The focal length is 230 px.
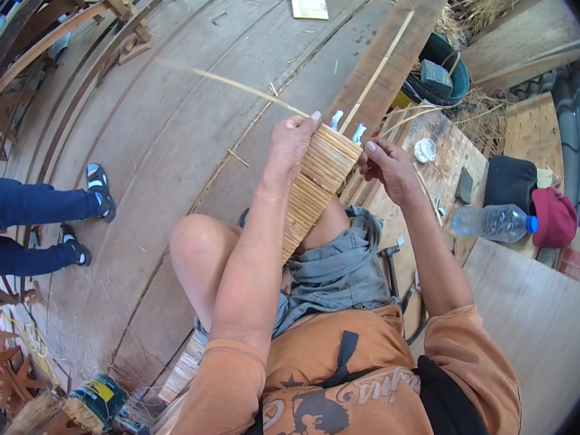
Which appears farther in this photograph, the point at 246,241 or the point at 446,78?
the point at 446,78

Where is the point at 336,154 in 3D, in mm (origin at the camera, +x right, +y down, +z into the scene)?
(71, -96, 341)

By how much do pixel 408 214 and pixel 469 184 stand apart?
0.377 meters

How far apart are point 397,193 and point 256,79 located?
0.747 m

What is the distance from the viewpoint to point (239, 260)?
0.278 metres

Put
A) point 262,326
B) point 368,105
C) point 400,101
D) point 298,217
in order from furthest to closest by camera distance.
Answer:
point 400,101 → point 298,217 → point 368,105 → point 262,326

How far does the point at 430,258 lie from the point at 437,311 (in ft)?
0.300

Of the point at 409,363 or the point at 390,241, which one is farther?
the point at 390,241

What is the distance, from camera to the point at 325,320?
34.1cm

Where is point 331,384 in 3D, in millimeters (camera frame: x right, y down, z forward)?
(57, 216, 241)

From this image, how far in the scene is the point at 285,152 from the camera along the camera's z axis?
29.9 cm

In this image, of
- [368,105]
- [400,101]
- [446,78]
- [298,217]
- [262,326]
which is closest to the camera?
[262,326]

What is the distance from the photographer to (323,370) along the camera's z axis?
0.864 feet

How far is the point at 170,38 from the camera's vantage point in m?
0.746

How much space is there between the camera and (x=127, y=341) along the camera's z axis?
2.642ft

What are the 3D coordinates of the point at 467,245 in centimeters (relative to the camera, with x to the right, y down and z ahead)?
(51.9, 8.4, 52.9)

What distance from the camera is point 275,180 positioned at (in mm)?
295

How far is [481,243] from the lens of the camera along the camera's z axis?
0.499 m

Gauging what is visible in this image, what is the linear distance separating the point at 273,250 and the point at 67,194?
0.824m

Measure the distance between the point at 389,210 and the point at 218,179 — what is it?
22.93 inches

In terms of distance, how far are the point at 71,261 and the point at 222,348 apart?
103.0 centimetres

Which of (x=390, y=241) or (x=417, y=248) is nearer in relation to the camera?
(x=417, y=248)

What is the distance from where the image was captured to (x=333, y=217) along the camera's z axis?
386 millimetres
